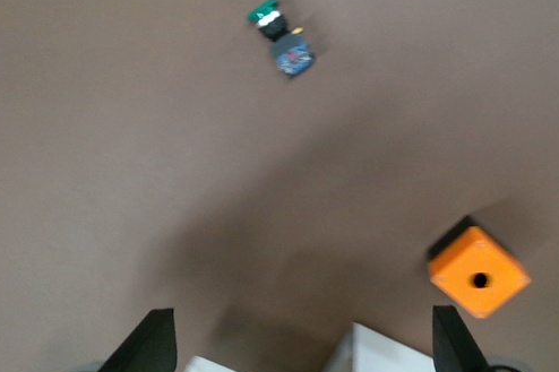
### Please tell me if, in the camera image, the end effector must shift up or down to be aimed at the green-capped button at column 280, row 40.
up

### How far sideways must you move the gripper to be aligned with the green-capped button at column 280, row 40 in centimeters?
4.1 left

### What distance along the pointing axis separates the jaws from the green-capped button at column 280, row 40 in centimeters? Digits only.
30.3

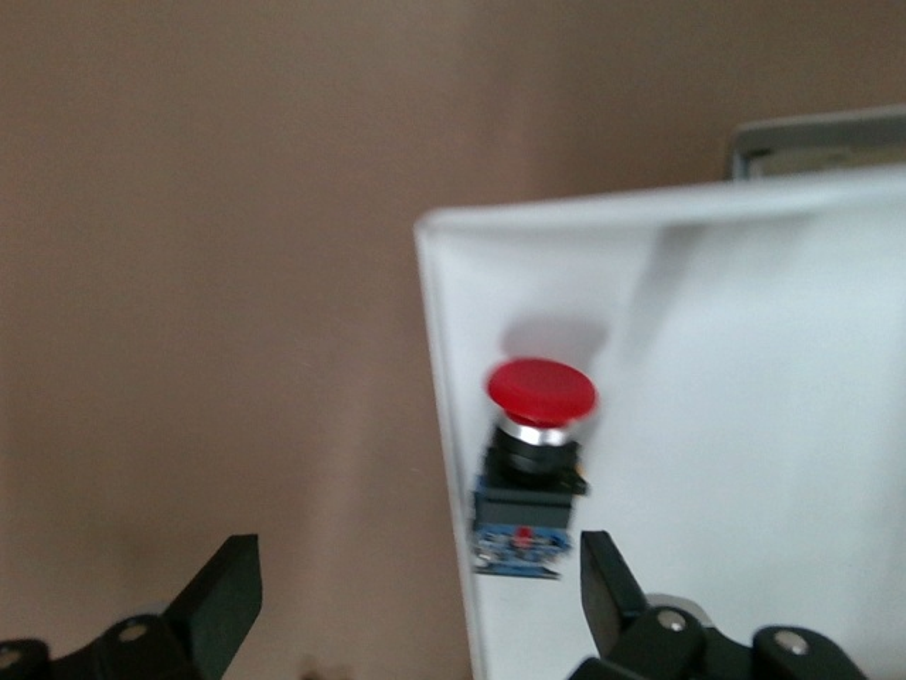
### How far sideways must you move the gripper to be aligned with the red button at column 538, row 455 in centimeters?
5.4 right

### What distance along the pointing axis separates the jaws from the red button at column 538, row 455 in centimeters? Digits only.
11.8

